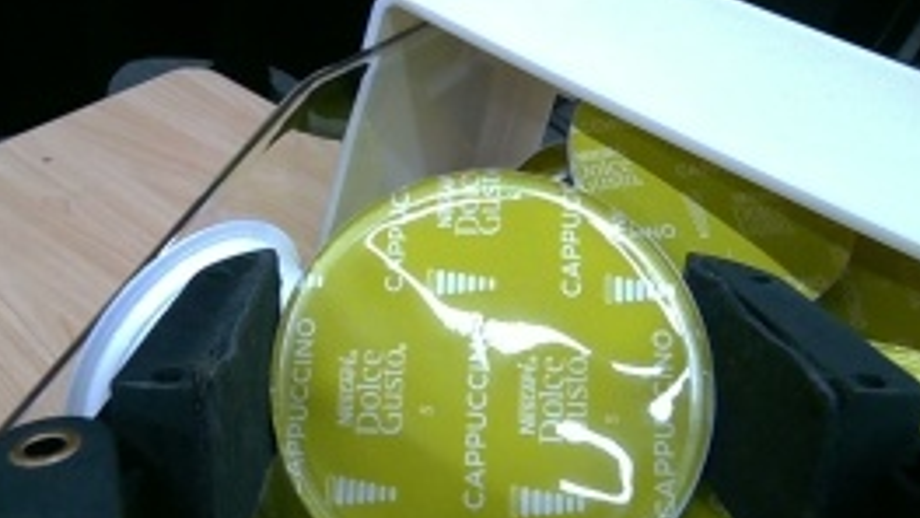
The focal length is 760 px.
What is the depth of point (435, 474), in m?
0.081
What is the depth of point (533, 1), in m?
0.145
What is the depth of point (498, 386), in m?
0.082
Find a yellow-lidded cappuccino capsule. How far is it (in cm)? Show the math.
Pixel: (491, 379)
Endpoints: (274, 390), (711, 390)
Size in the image = 711 - 274 = 437 px
True size: about 4.8 cm
Distance from the camera = focal length * true size / size in the image = 760 * 4.8 / 437 = 8.3 cm
